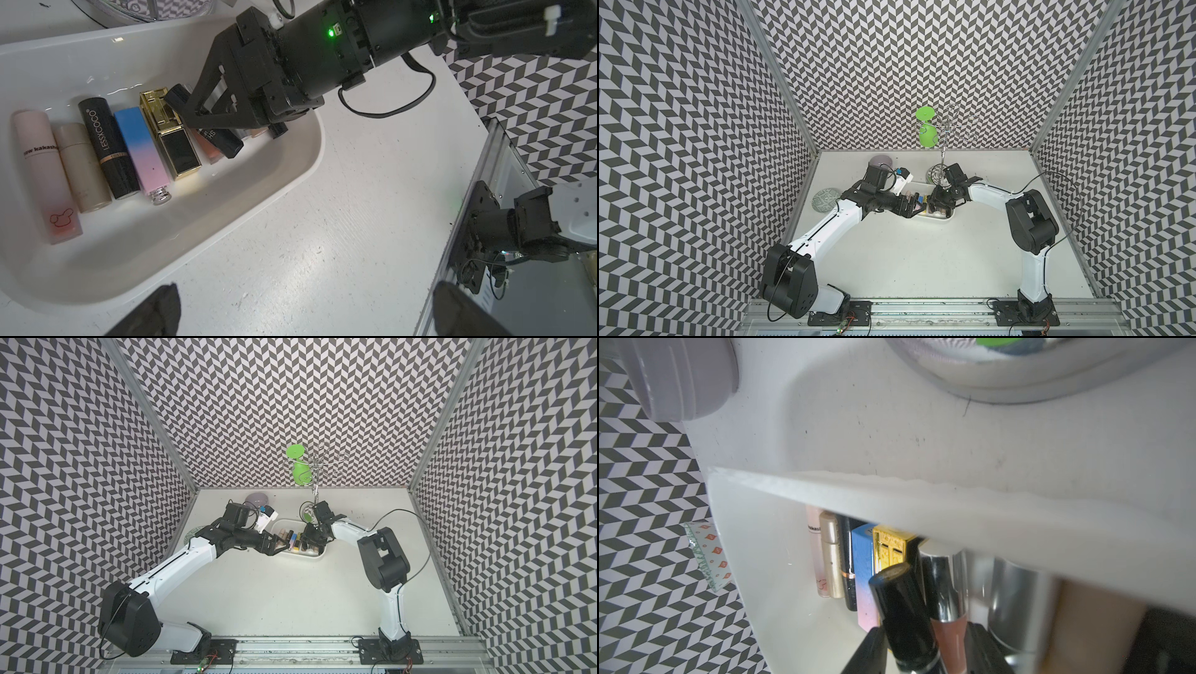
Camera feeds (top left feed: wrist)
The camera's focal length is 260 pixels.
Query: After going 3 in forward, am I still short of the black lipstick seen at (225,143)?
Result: Yes
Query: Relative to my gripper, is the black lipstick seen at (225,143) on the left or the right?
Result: left
